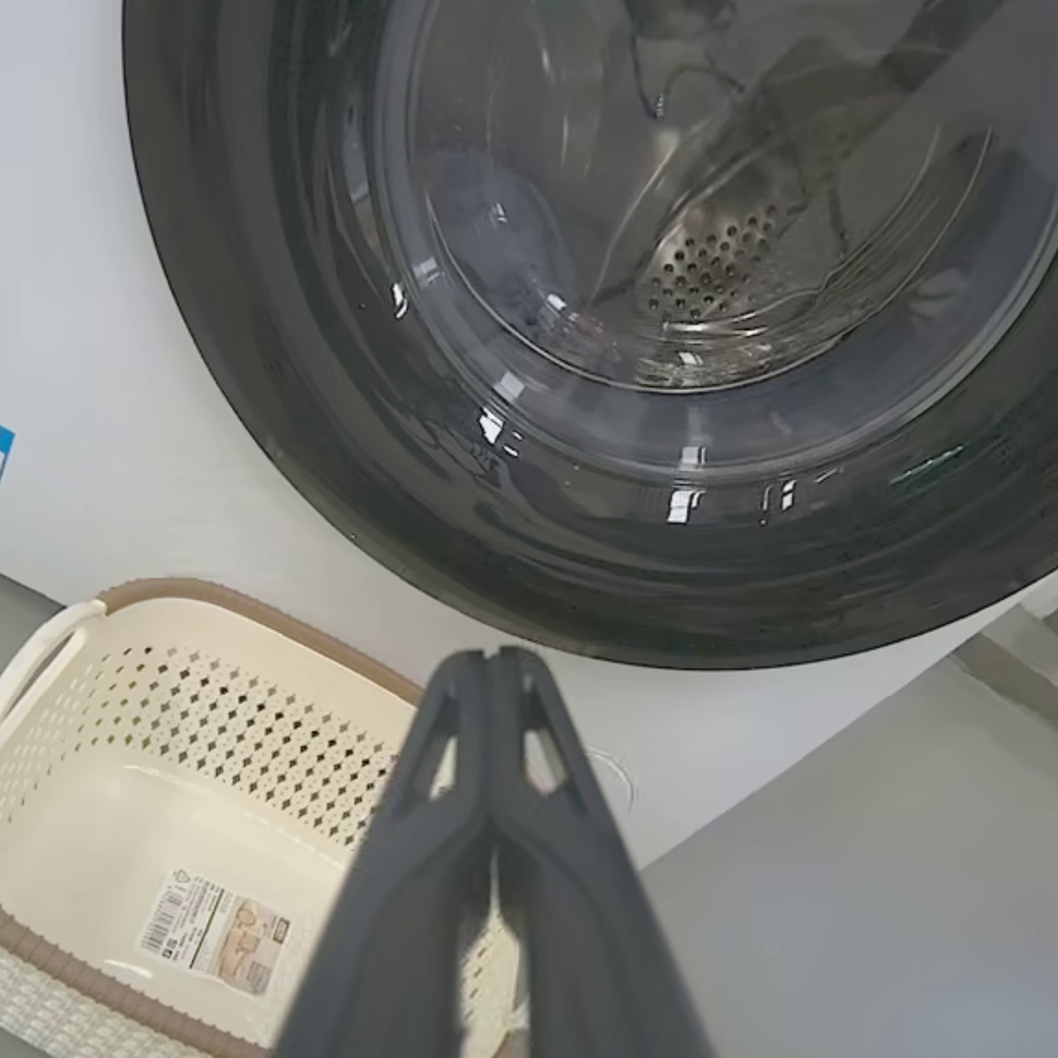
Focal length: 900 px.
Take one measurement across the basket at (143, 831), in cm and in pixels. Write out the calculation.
Real size ≈ 22.0 cm
Opposite edges: (49, 1053), (244, 598)
Apparent size = sqrt((244 - 49)^2 + (1053 - 598)^2) = 495 px
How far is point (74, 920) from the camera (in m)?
0.448
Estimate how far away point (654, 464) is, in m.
0.439
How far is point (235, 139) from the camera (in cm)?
35.5
